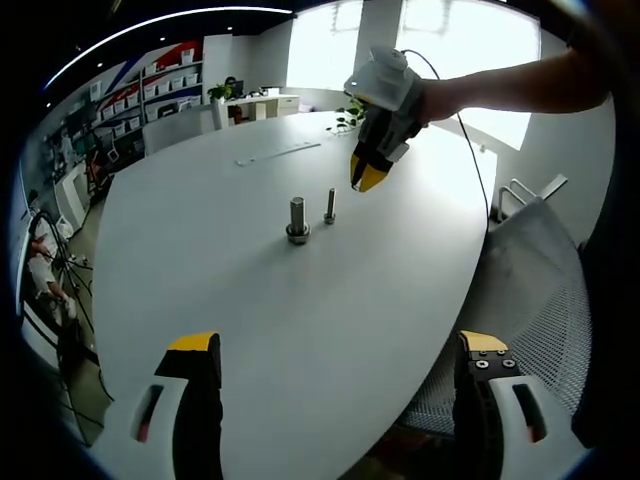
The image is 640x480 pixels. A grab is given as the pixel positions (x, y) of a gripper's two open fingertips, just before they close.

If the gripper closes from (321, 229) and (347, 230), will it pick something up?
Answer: No

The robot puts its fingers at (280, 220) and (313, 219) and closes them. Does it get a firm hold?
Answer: Yes

